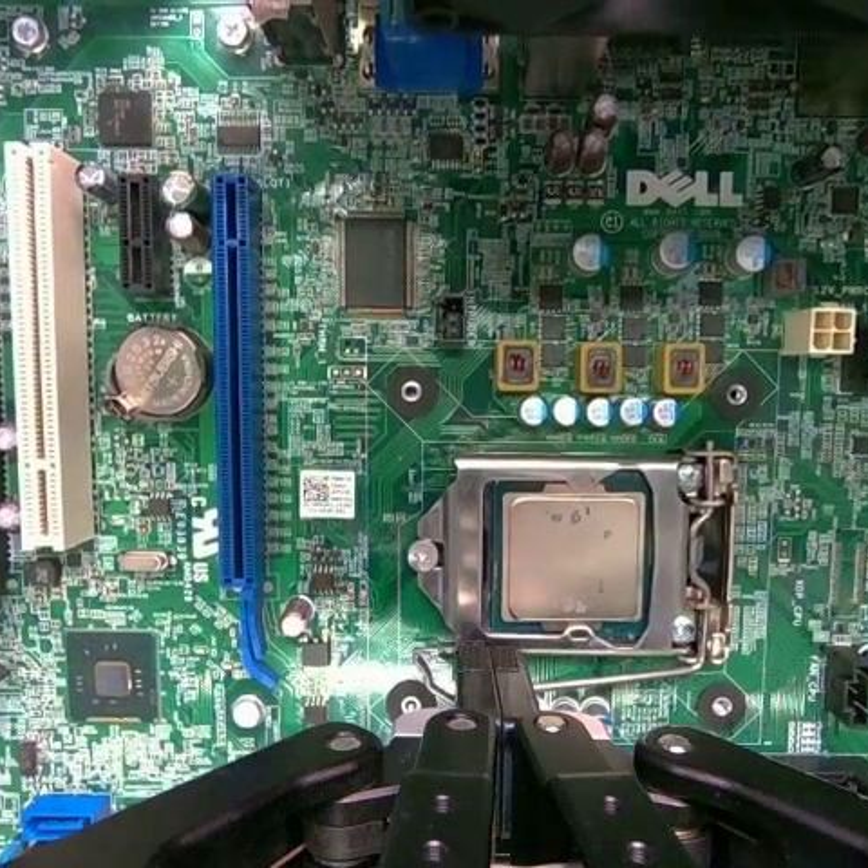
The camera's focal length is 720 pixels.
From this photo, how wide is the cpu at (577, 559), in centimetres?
Around 3.2 centimetres, I'd say.
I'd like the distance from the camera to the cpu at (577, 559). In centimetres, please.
The camera is 16.4 centimetres from the cpu at (577, 559).
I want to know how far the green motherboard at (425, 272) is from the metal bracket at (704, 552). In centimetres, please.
Close to 9.2 centimetres.
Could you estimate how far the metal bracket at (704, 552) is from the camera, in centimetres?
The depth is 16.7 centimetres.
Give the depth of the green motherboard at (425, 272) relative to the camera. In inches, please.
Roughly 6.4 inches.
